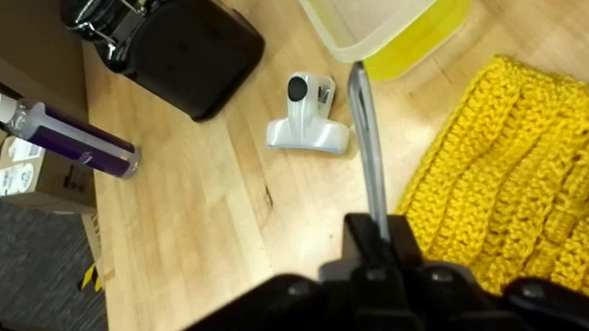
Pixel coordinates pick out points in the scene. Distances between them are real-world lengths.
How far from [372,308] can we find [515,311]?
32 mm

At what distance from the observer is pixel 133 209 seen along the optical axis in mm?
657

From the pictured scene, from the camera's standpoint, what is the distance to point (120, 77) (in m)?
0.799

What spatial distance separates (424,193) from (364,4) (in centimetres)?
23.3

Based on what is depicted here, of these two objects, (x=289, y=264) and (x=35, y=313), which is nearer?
(x=289, y=264)

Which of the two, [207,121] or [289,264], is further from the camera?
[207,121]

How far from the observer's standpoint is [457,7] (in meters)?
0.435

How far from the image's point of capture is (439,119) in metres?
0.432

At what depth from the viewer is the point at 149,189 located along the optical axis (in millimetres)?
649

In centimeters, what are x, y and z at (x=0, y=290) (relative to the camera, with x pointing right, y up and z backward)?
(-139.4, -59.1, -255.5)

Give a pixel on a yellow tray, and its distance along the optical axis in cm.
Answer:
[423, 30], 42.9 cm

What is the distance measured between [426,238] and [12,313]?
2524mm

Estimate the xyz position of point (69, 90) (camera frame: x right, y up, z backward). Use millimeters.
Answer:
(-329, 109, -808)

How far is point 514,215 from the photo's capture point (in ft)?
1.083

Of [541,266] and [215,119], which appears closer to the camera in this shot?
[541,266]

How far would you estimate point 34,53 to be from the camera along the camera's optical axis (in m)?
0.776

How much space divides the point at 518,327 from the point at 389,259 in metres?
0.042

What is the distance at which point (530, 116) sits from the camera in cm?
35.3
